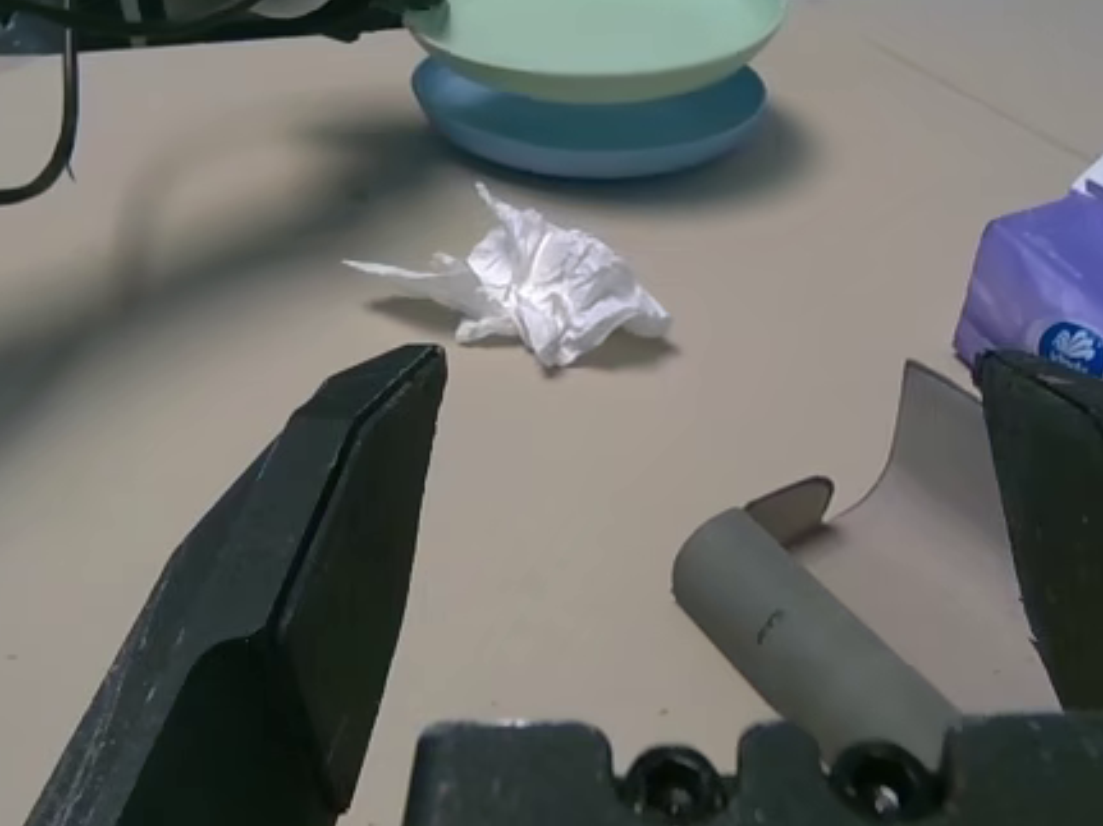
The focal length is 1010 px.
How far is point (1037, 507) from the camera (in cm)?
10.7
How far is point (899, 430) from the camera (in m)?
0.294
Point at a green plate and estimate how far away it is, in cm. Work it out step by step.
Pixel: (559, 14)
Endpoints: (426, 12), (784, 12)
Apparent size = 784 − 426 = 358 px
Physical size ≈ 17.6 cm
Distance from the camera = focal length × physical size / apparent size = 1010 × 17.6 / 358 = 49.7 cm
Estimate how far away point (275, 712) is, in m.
0.081
